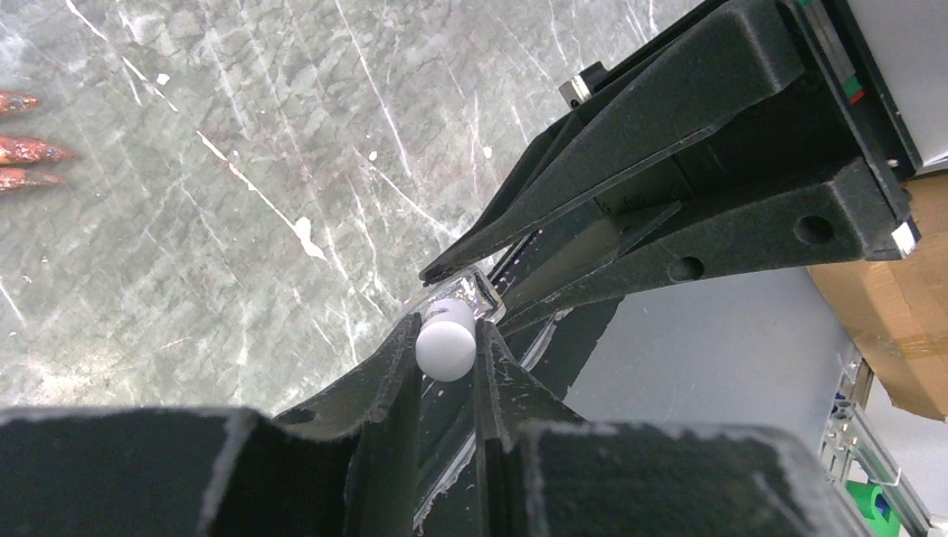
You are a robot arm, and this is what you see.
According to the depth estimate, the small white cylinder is 4.6 inches from the camera.
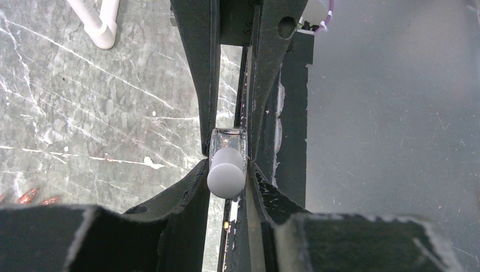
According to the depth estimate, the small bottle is 4.0 inches from the camera.
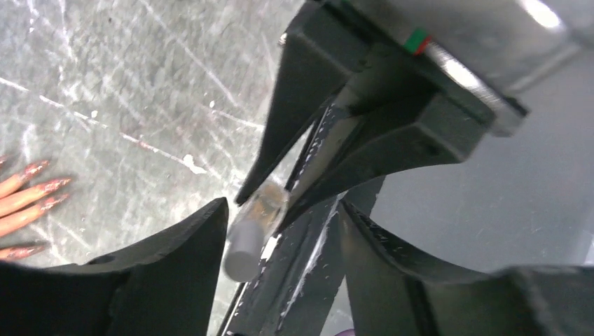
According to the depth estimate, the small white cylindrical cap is 5.3 inches from the camera.
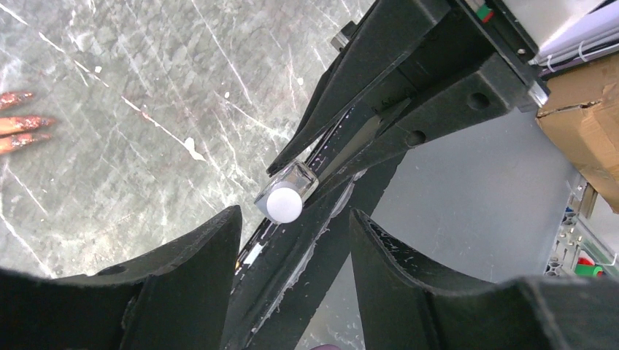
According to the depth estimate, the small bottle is 5.3 inches from the camera.
